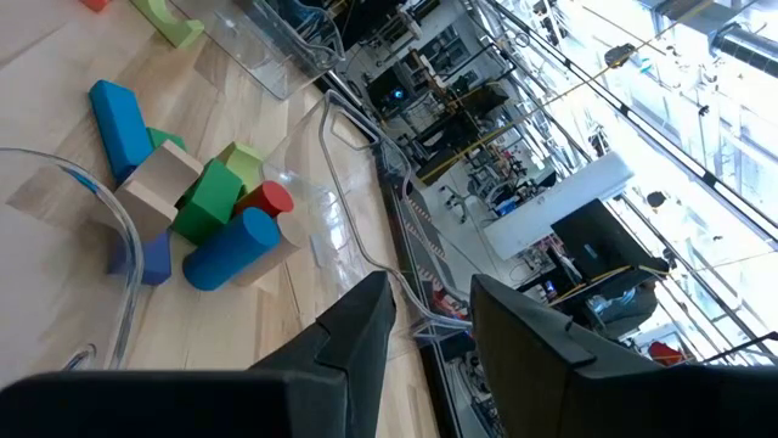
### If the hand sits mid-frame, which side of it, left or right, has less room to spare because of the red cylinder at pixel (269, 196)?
left

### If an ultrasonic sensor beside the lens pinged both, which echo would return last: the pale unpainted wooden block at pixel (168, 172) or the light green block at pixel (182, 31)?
the light green block

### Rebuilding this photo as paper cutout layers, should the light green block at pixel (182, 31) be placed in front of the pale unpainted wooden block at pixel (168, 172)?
no

